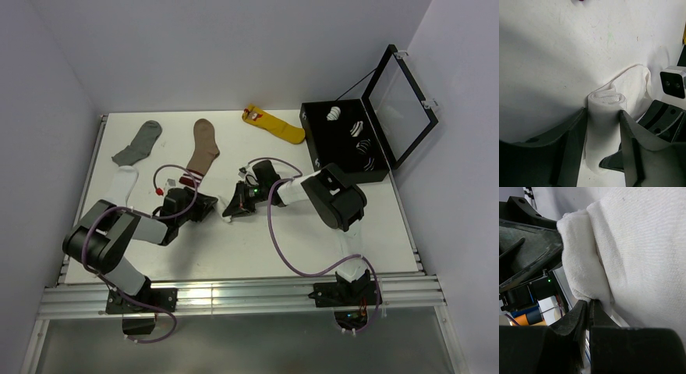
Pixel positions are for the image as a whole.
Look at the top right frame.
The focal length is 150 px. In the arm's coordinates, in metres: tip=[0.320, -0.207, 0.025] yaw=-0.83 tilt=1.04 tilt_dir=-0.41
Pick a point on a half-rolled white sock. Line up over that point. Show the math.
Half-rolled white sock: pixel (605, 102)
Going straight down, the gripper lands at: (602, 112)
Offset right in the image ~ 0.000 m
Offset up in the image ~ 0.013 m
Image right, in the arm's axes = (cos(yaw), sin(yaw)) = (cos(-0.83), sin(-0.83)) = (0.675, -0.738)
Image up, in the arm's axes = (-sin(yaw), cos(yaw)) = (0.738, 0.675)
Move = offset right * image right + offset up * image up = 0.000 * (0.675, -0.738) + 0.013 * (0.738, 0.675) = (0.010, 0.009) m
Target = tip + move = (0.320, -0.207) + (0.010, 0.009) = (0.330, -0.198) m
Length of the move = sqrt(0.010**2 + 0.009**2) = 0.013 m
Already lined up (within 0.02 m)? 0.013 < 0.02, so yes
